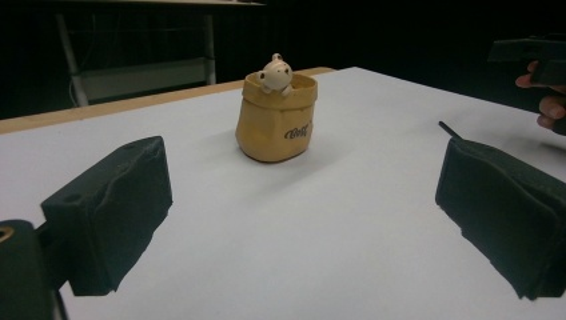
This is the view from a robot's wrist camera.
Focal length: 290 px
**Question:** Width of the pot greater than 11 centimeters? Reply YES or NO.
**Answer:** NO.

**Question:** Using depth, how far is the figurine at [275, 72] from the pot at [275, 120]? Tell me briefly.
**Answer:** 4.7 centimeters

